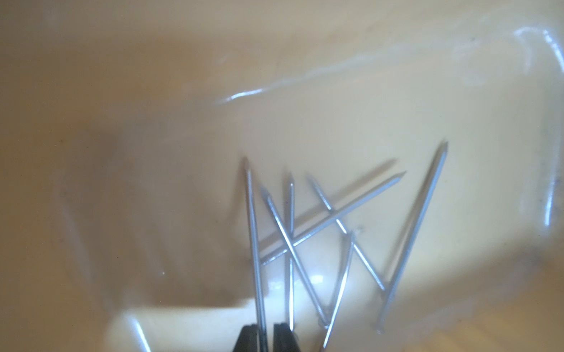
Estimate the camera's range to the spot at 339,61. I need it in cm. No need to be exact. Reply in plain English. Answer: 9 cm, roughly.
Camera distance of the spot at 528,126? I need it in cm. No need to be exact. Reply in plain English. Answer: About 13 cm from the camera.
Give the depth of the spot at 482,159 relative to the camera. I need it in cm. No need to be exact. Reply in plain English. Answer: About 12 cm.
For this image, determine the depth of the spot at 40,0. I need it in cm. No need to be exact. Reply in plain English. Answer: I'd say 7 cm.
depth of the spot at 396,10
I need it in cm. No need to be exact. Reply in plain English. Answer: Maybe 9 cm.
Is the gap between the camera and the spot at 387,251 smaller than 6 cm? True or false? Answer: False.
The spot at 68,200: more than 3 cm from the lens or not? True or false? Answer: True.
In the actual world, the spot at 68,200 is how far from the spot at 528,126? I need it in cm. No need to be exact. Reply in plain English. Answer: About 20 cm, straight-line.
